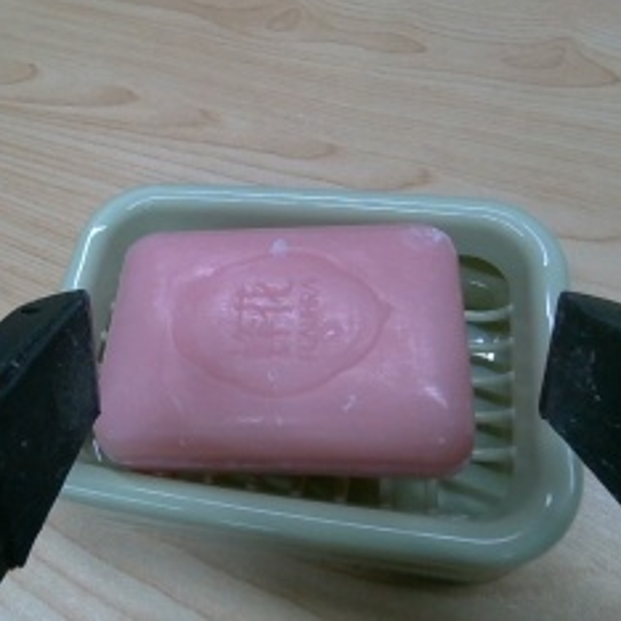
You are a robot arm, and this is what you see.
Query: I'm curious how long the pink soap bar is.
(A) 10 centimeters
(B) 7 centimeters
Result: B
